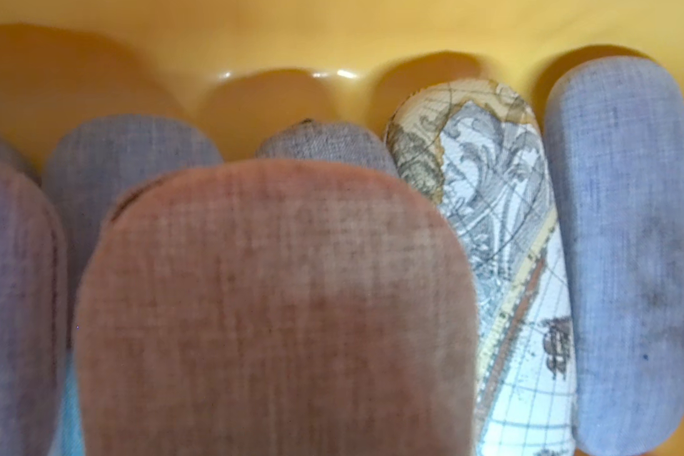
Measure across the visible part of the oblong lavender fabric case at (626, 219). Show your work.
Real size ≈ 15.2 cm
Opposite edges: (609, 57), (651, 450)
Size in pixels = √((651 − 609)² + (450 − 57)²) = 395 px
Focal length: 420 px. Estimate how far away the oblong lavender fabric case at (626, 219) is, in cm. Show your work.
Distance = focal length × real size / size in pixels = 420 × 15.2 / 395 = 16.2 cm
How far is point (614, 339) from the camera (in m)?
0.162
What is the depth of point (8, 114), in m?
0.150
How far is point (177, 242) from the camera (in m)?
0.057
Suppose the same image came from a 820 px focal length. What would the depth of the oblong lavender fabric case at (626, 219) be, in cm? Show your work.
Distance = focal length × real size / size in pixels = 820 × 15.2 / 395 = 31.6 cm
